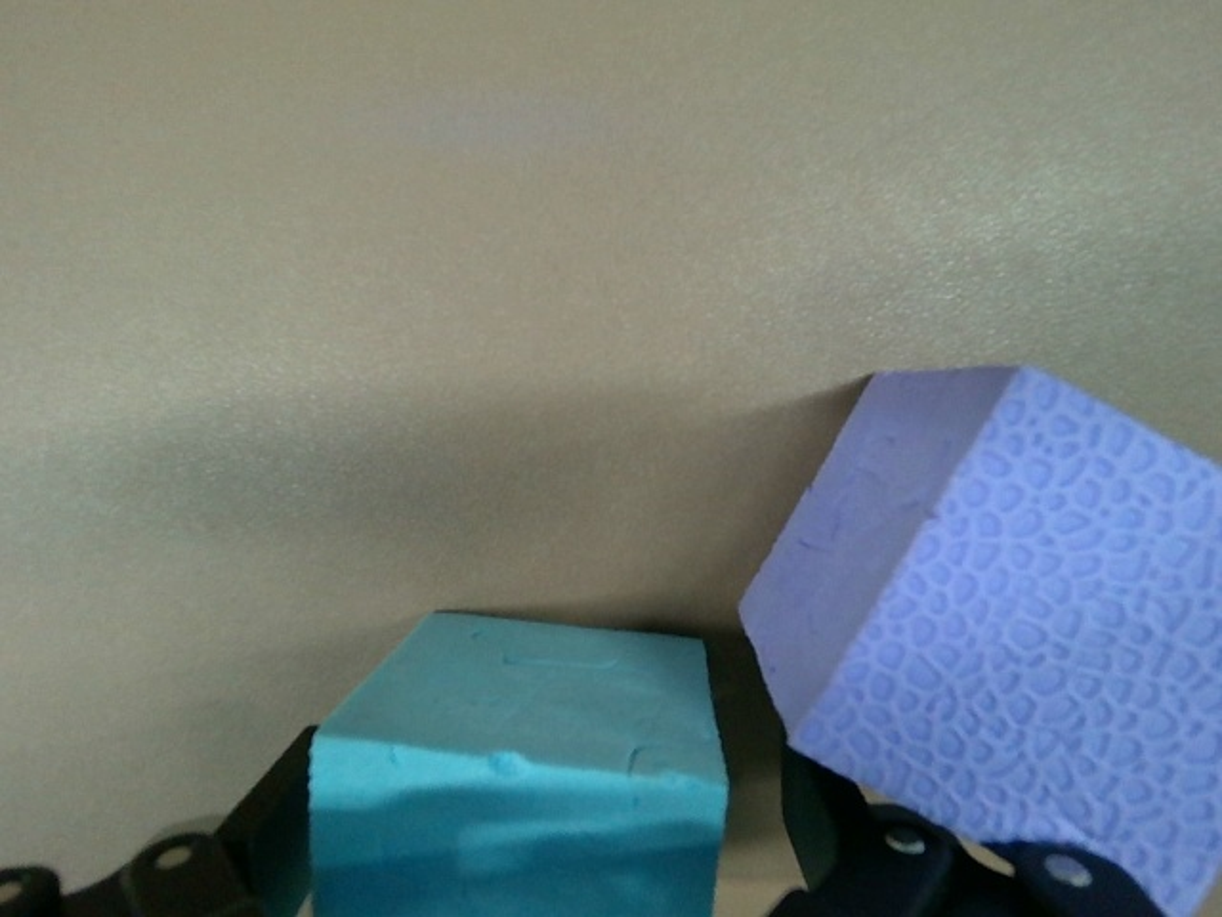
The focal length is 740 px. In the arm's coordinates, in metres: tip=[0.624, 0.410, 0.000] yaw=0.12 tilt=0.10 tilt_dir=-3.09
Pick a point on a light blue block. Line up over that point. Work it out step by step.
Light blue block: at (516, 784)
Going straight down, the gripper lands at: (566, 730)
Offset right in the image ~ 0.003 m
Offset up in the image ~ 0.021 m (as if seen from straight overhead; perspective puts the point's pixel below the landing spot)
Image right, in the arm's axes = (cos(yaw), sin(yaw)) = (cos(0.12), sin(0.12)) = (0.993, 0.120)
Image up, in the arm's axes = (-sin(yaw), cos(yaw)) = (-0.120, 0.993)
Move = offset right * image right + offset up * image up = 0.003 * (0.993, 0.120) + 0.021 * (-0.120, 0.993) = (0.000, 0.021) m
New position = tip + move = (0.624, 0.410) + (0.000, 0.021) = (0.624, 0.431) m
Length of the move = sqrt(0.000**2 + 0.021**2) = 0.021 m
Already lined up (within 0.02 m)? 0.021 >= 0.02, so no
